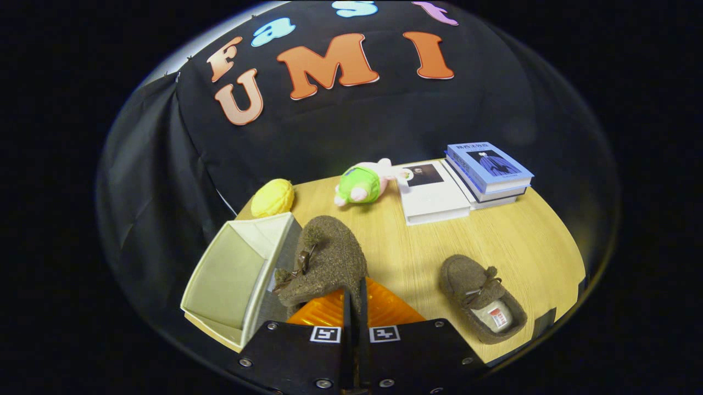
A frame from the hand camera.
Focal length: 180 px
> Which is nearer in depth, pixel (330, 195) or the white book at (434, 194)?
It's the white book at (434, 194).
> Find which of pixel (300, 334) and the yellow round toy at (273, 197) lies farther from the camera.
That's the yellow round toy at (273, 197).
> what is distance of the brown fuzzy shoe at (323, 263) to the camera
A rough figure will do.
Its depth is about 129 millimetres.
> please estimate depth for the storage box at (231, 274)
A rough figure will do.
299 millimetres.
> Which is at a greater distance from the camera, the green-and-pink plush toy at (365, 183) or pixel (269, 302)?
I'd go with the green-and-pink plush toy at (365, 183).
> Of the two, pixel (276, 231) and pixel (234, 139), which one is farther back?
Pixel (234, 139), I'd say.
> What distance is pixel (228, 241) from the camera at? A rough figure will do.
It's roughly 323 millimetres from the lens.
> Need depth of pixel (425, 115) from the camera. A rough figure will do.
Pixel (425, 115) sits about 596 millimetres away.
